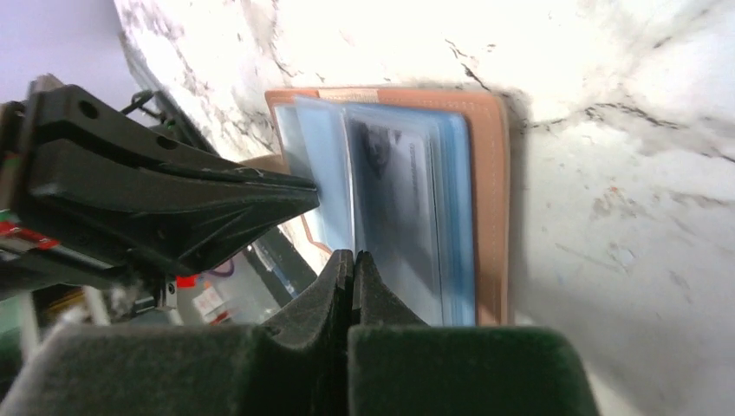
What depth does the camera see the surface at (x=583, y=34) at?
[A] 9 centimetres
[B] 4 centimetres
A
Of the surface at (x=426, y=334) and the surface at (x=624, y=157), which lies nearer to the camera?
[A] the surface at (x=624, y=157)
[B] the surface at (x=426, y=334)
B
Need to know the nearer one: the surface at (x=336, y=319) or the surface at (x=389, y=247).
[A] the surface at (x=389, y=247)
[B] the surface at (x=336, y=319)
B
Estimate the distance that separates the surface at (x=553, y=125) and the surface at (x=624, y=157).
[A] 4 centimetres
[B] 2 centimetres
B
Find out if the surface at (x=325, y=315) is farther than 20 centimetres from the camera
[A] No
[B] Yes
A
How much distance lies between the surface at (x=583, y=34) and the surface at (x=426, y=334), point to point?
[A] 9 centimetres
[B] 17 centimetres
A
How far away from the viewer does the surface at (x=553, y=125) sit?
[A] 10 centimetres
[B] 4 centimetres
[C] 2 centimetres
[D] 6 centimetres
A
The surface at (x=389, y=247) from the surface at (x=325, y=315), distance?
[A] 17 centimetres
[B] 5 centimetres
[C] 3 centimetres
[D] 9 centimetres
D
